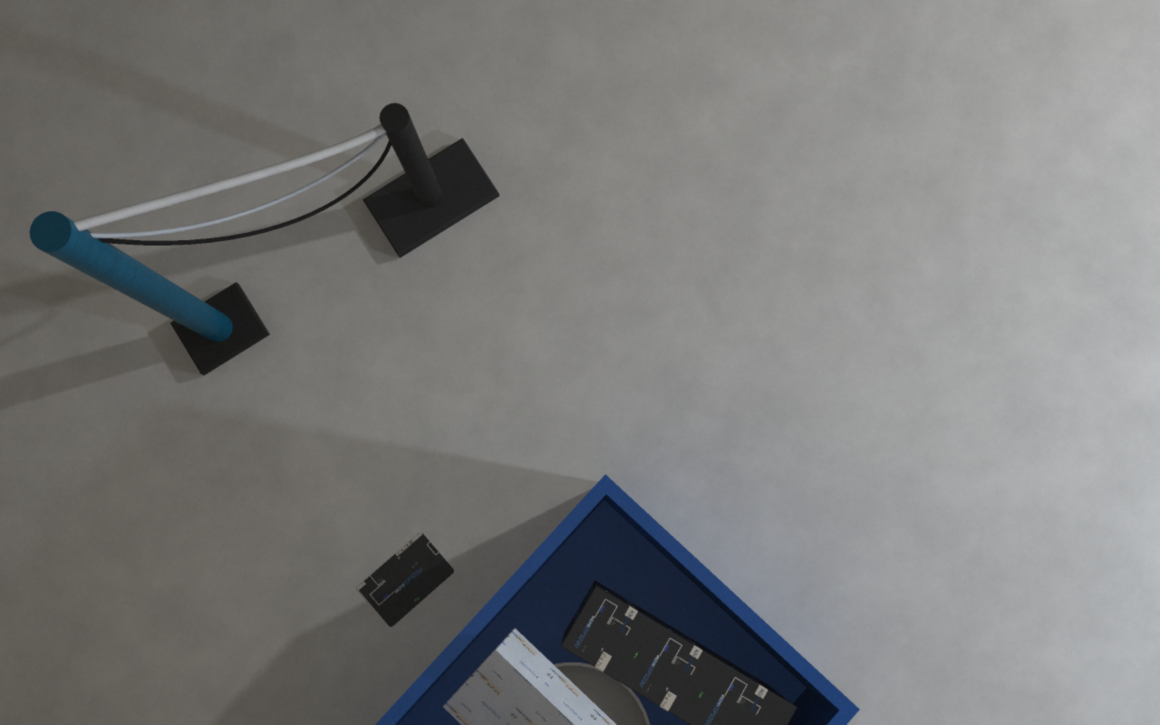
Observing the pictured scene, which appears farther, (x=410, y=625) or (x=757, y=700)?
(x=410, y=625)

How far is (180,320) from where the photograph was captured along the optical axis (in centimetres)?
117.0

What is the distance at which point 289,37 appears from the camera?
1356 millimetres

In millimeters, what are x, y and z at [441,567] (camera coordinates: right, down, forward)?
(-140, 209, 1275)

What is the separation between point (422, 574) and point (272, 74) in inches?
21.93

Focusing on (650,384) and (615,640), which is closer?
(615,640)

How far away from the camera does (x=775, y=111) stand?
52.80 inches

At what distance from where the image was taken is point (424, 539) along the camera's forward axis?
1.279 m

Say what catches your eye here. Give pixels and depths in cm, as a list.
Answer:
- card (405,579): 127.4 cm

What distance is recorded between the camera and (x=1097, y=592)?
4.160ft

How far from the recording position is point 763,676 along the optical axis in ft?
4.120

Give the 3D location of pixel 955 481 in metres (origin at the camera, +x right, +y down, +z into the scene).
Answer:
(0.384, 0.122, 1.285)

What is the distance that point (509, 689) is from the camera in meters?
1.076

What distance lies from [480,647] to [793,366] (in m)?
0.430

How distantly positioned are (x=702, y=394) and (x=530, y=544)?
0.234 m

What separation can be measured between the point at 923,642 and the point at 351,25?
2.892 feet

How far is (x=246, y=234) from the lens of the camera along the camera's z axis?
111.2 centimetres
